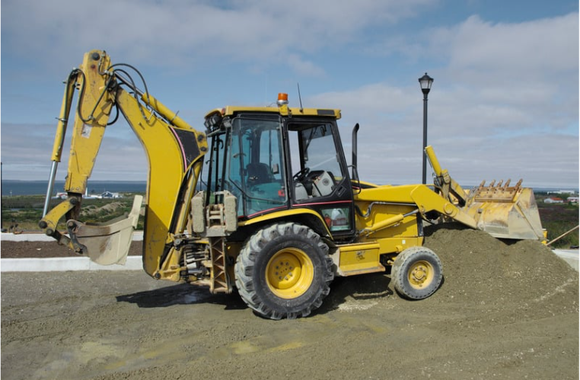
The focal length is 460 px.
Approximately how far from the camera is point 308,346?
16.4 ft

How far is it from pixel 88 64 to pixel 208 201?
2451mm

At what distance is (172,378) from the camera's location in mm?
4234

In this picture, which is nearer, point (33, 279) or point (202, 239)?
point (202, 239)

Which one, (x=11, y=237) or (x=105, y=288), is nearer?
(x=105, y=288)

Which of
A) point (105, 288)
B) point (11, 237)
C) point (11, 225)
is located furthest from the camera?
point (11, 225)

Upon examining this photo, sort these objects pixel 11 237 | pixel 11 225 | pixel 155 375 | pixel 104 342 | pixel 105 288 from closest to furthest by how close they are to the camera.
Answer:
1. pixel 155 375
2. pixel 104 342
3. pixel 105 288
4. pixel 11 237
5. pixel 11 225

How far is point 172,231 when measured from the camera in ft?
21.4

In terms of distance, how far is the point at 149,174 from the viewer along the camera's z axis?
636cm

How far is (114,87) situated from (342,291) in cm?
452

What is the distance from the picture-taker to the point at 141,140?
21.0ft

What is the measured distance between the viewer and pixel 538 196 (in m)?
8.91

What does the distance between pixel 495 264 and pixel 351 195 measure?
107 inches

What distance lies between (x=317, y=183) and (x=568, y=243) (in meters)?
6.93

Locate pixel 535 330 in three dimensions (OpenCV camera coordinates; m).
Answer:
(2.81, 1.61, 5.29)

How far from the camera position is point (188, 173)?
6.54 metres

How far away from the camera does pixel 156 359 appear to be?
4.71 meters

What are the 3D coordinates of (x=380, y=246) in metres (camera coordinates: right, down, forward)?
(1.46, 0.91, 7.43)

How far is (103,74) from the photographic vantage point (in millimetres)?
6195

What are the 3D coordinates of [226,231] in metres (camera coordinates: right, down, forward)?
(-0.80, 0.52, 5.85)

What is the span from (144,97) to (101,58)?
73 centimetres

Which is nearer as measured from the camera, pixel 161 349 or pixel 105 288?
pixel 161 349

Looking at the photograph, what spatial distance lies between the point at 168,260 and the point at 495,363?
14.0 feet
